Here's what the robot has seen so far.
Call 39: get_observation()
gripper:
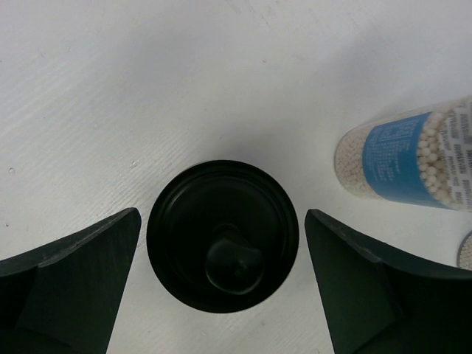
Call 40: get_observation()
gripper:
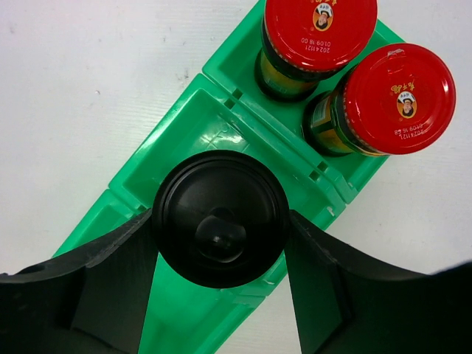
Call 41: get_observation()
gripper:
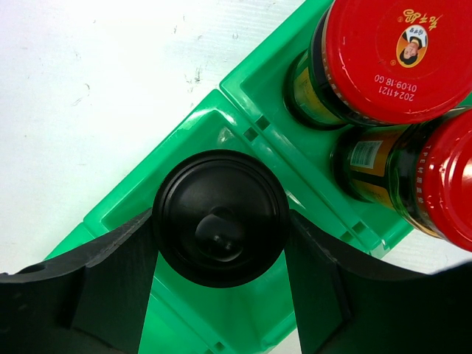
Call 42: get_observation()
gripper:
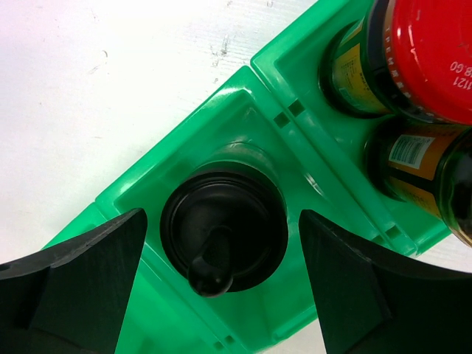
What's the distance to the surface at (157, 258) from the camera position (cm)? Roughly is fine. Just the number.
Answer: 18
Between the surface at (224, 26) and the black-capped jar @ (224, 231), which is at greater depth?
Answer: surface at (224, 26)
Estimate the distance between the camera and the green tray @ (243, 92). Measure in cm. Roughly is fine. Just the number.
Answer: 15
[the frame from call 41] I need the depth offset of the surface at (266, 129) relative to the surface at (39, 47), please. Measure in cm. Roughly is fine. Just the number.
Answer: -7
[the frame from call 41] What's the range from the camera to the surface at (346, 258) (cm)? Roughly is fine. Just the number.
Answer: 8
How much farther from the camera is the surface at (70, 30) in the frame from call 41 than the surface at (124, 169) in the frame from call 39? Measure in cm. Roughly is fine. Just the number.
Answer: 3
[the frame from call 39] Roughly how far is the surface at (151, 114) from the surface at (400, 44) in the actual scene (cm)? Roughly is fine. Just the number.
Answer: 21
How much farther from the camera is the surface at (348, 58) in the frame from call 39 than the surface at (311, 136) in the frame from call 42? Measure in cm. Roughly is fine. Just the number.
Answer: 7
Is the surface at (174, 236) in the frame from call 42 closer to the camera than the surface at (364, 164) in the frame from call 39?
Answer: yes
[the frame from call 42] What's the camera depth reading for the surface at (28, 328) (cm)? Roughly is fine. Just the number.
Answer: 7
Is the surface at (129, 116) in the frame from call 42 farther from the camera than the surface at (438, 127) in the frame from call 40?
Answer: yes
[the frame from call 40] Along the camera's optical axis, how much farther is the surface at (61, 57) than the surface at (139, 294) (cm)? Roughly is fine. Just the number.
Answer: 19
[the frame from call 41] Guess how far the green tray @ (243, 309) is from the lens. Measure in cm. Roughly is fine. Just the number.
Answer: 25
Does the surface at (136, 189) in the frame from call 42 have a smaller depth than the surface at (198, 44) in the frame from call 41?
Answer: yes
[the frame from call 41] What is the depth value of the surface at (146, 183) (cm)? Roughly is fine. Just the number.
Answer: 18
